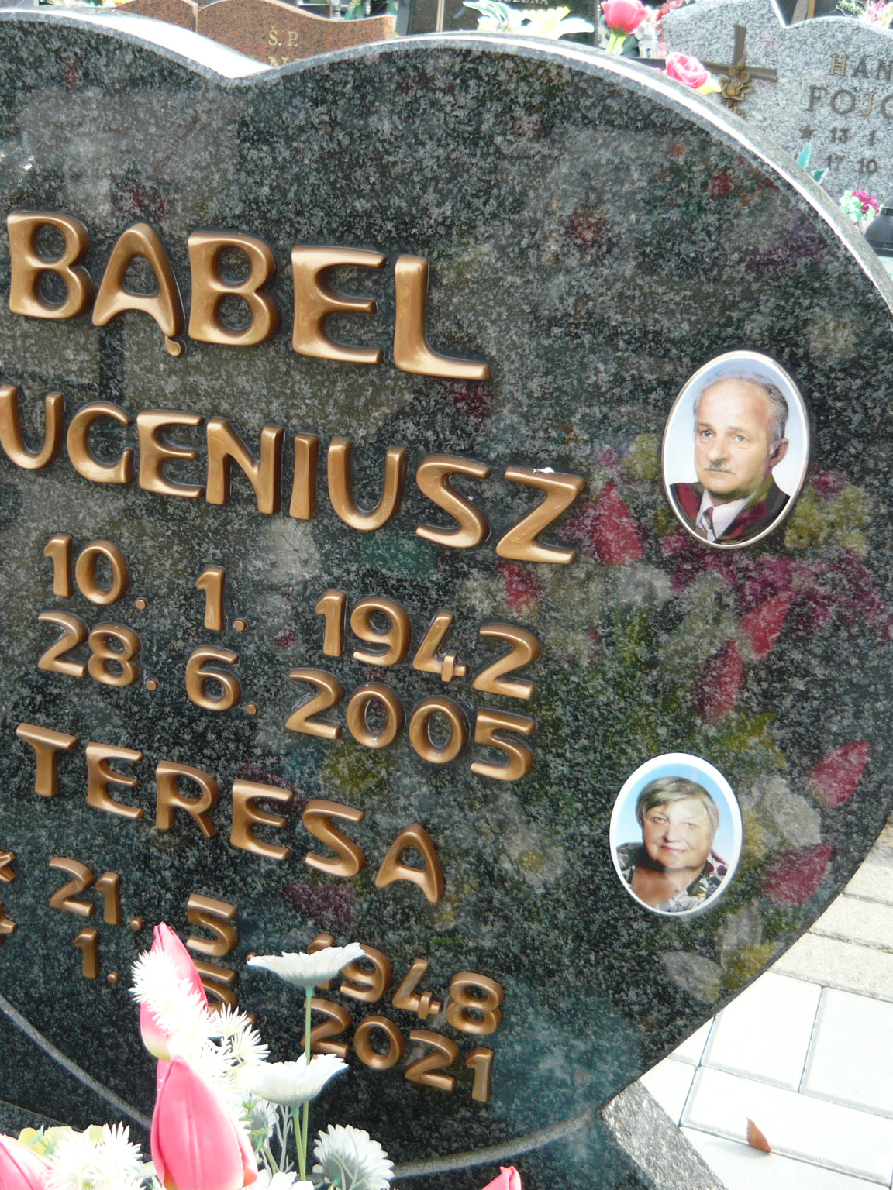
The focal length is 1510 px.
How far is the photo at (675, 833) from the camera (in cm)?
89.1
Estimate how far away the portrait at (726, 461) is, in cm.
79.8
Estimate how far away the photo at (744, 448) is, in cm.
79.8
